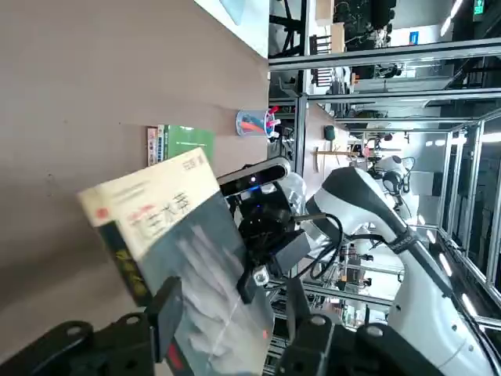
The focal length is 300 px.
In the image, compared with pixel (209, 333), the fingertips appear higher.
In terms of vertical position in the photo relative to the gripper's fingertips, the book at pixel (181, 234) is further up.
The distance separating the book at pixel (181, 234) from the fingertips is 12cm.
